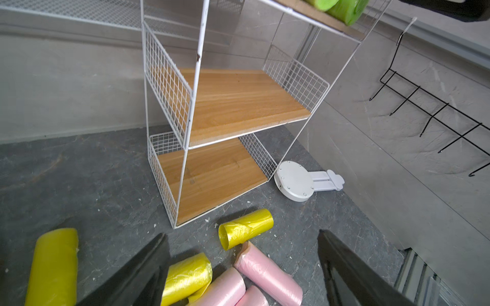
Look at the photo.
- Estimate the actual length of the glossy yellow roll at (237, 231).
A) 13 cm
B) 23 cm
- A) 13 cm
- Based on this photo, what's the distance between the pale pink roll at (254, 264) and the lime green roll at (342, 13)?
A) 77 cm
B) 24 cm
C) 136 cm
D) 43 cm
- D) 43 cm
